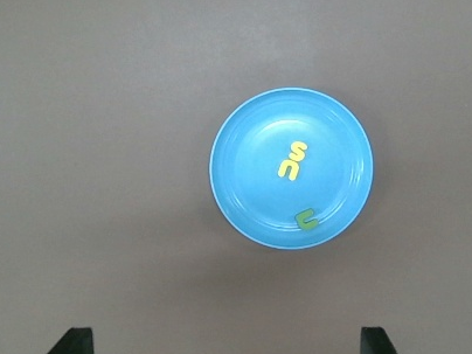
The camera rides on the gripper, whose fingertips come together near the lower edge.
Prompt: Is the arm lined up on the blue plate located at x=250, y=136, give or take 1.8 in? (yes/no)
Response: no

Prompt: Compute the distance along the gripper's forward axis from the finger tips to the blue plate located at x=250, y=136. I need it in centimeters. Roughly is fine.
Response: Looks like 40 cm.

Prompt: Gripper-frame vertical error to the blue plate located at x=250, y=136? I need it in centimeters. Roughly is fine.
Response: The gripper should go 6 cm up.

